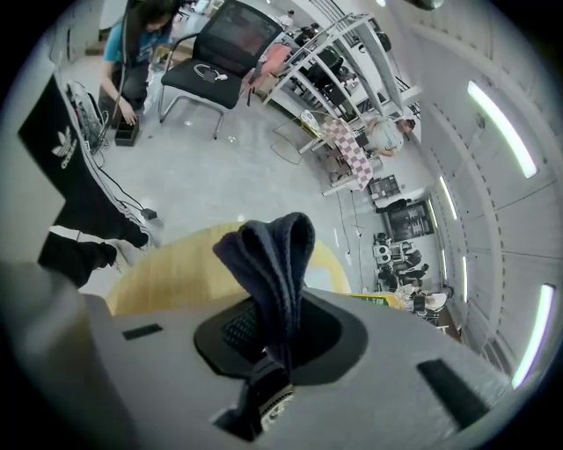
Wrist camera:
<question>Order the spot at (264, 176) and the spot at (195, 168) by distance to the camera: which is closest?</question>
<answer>The spot at (195, 168) is closest.</answer>
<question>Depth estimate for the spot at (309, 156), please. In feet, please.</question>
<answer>Looks like 6.6 feet.</answer>
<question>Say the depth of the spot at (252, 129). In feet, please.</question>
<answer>The camera is 4.3 feet from the spot at (252, 129).</answer>
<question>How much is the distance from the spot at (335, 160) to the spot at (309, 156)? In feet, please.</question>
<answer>I'd say 4.1 feet.</answer>
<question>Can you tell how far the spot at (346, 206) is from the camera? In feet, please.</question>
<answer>8.3 feet.</answer>
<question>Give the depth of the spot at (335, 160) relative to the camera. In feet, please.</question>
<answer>It's about 9.4 feet away.</answer>
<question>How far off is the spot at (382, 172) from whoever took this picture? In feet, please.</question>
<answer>I'd estimate 15.6 feet.</answer>
